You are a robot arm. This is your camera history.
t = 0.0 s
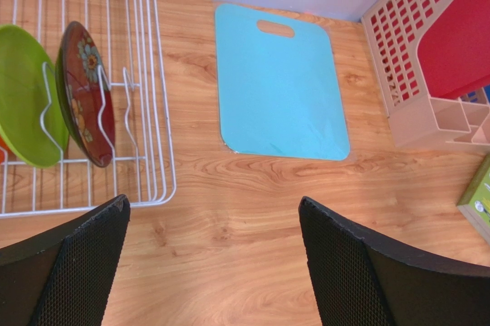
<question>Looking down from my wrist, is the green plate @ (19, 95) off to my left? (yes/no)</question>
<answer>yes</answer>
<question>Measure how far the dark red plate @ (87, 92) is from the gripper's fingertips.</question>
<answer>23.6 centimeters</answer>
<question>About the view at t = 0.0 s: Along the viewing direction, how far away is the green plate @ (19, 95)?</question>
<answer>29.2 centimeters</answer>
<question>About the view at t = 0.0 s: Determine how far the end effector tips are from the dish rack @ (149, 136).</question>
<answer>30.1 centimeters</answer>
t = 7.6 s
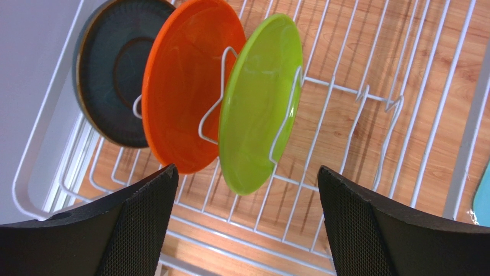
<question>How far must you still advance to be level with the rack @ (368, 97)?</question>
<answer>14.1 centimeters</answer>
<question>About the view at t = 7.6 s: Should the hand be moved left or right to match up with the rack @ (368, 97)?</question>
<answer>right</answer>
